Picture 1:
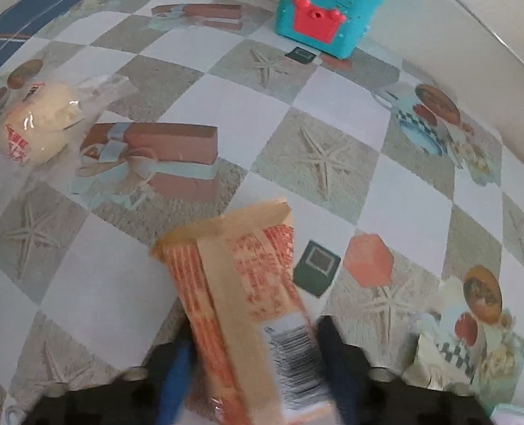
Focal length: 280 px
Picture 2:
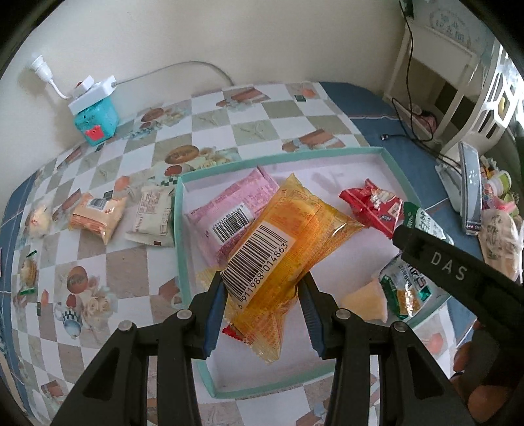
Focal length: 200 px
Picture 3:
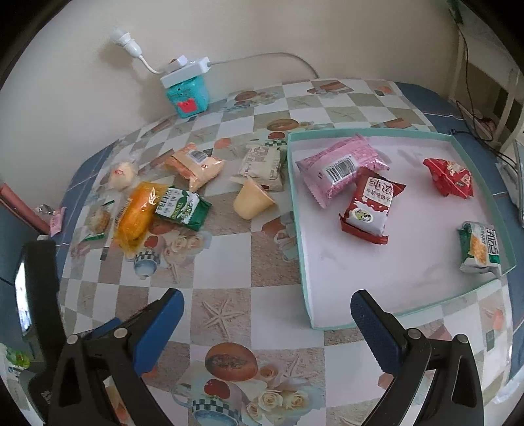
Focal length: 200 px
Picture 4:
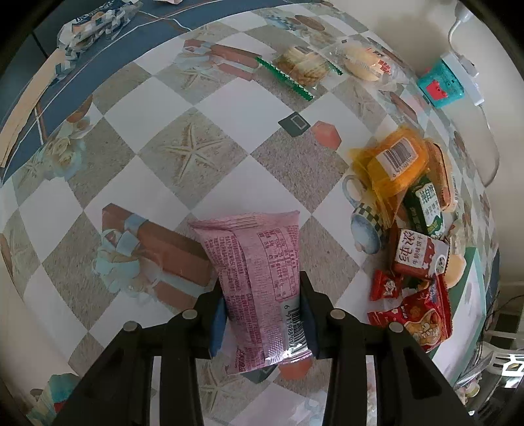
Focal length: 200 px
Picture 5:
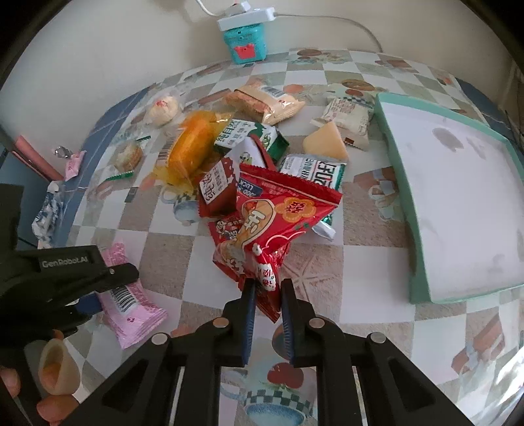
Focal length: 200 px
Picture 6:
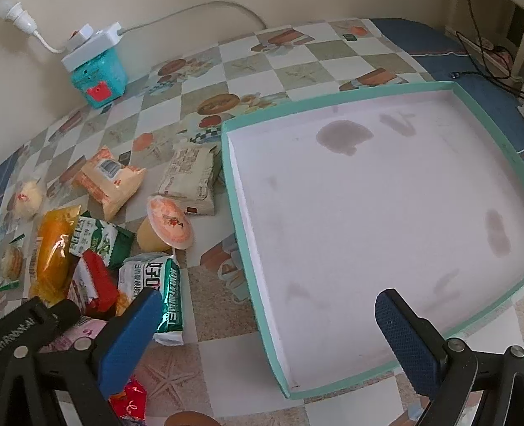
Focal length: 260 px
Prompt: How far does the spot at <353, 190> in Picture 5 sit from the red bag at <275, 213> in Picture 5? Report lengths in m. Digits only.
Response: 0.097

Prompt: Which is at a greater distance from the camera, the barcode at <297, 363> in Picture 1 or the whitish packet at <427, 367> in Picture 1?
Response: whitish packet

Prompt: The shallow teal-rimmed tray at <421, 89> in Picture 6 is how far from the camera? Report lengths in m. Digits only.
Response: 0.232

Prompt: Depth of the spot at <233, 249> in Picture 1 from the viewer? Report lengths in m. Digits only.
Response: 0.107

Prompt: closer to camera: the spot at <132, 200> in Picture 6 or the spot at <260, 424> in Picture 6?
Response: spot at <260, 424> in Picture 6

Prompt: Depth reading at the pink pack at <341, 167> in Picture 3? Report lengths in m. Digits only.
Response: 0.194

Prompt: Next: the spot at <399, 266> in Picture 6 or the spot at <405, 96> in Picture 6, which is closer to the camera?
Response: spot at <399, 266> in Picture 6

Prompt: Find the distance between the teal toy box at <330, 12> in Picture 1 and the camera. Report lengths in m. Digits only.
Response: 0.171

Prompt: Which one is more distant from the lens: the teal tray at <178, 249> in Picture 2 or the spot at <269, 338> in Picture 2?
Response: teal tray at <178, 249> in Picture 2

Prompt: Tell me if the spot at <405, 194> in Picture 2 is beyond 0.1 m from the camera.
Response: Yes

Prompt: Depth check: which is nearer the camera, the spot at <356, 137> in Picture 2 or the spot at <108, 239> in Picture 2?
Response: spot at <108, 239> in Picture 2

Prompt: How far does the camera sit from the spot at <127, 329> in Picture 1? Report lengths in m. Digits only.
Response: 0.115

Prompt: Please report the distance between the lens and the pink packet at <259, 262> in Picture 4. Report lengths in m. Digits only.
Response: 0.098

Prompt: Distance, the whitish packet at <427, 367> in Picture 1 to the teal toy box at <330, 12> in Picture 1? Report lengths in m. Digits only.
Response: 0.245

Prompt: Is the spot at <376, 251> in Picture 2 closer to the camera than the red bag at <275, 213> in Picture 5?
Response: No

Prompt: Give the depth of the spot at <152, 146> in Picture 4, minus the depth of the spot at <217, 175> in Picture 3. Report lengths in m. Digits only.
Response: -0.144

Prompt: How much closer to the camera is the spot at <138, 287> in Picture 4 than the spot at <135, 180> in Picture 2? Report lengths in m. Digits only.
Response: 0.131

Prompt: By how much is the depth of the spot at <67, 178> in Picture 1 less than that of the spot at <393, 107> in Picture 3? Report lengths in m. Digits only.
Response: 0.149

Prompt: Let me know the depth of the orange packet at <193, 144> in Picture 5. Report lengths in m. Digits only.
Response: 0.191

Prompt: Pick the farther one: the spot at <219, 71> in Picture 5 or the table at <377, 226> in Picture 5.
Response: spot at <219, 71> in Picture 5

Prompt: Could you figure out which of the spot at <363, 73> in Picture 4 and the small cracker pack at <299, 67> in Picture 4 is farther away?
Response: spot at <363, 73> in Picture 4

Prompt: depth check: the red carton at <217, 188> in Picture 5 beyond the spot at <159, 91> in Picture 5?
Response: No

